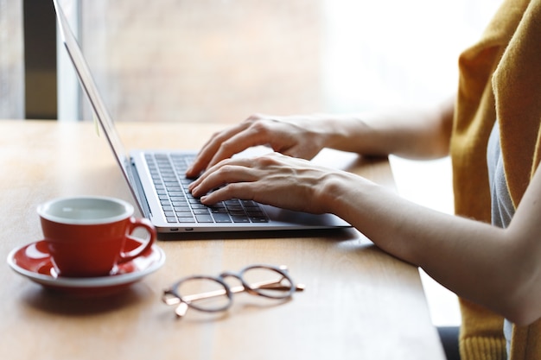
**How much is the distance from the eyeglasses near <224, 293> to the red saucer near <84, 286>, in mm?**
134 millimeters

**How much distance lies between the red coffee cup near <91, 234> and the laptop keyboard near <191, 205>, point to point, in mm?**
292 millimeters

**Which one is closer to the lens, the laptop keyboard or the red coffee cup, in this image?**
The red coffee cup

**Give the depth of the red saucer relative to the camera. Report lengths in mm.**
1077 millimeters

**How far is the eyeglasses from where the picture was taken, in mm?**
1113 millimeters

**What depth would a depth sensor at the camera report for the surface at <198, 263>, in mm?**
1195 millimeters

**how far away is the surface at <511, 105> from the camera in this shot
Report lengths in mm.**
1422 millimeters

